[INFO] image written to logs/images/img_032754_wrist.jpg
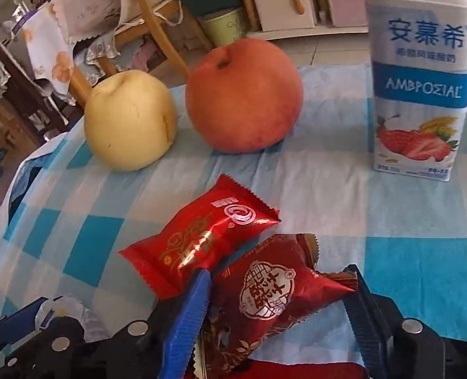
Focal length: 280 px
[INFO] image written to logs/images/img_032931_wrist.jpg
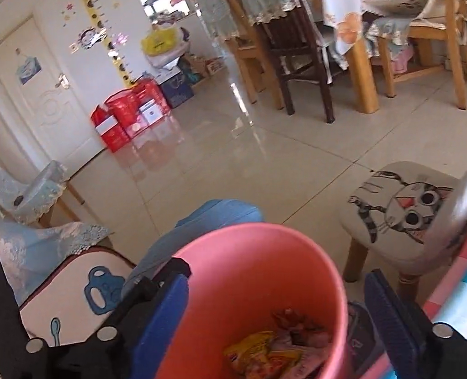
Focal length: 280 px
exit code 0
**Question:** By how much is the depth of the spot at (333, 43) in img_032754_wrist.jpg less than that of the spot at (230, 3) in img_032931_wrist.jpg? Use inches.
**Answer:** 8 inches.

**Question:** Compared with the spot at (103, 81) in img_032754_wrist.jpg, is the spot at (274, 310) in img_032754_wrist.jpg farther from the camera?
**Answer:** No.

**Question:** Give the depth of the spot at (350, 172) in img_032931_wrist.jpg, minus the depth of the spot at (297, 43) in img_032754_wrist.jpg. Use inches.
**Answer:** -6 inches.

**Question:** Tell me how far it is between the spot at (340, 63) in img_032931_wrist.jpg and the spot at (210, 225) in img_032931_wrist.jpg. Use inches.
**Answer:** Approx. 44 inches.

